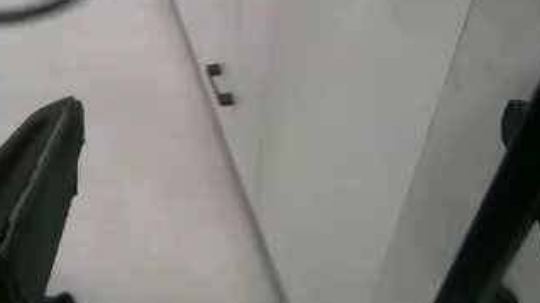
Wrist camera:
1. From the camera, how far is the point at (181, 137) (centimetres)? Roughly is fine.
110
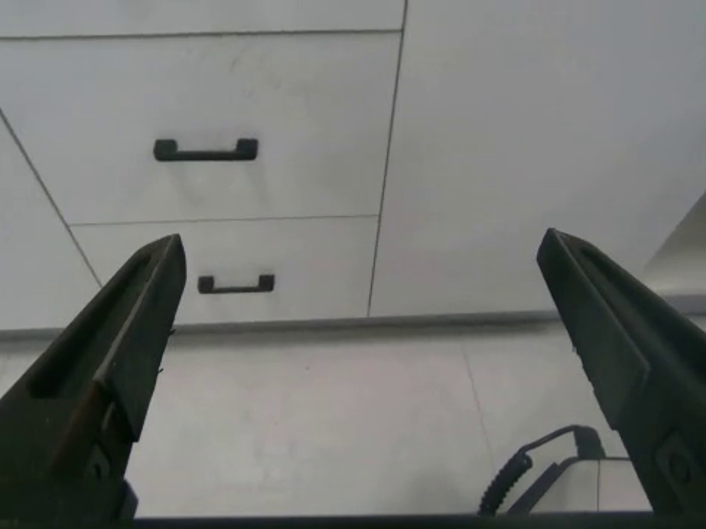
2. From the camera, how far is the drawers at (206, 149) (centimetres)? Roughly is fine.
51
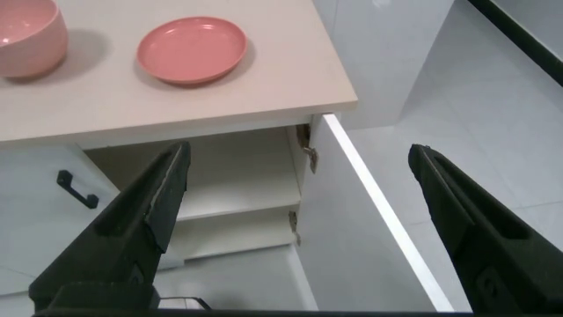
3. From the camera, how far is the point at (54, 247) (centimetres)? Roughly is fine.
76
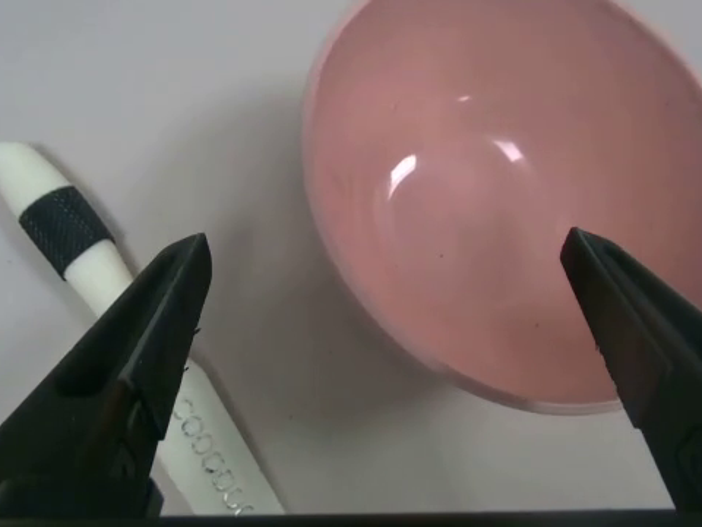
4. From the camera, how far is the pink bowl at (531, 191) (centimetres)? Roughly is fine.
22
